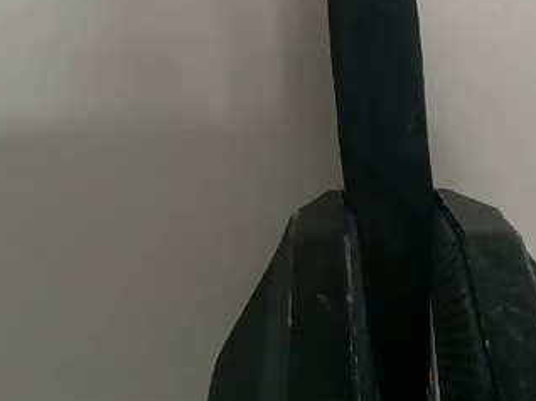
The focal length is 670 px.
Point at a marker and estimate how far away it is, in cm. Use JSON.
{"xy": [376, 59], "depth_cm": 9.3}
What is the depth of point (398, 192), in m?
0.090
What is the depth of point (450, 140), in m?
0.105
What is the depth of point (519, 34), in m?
0.111
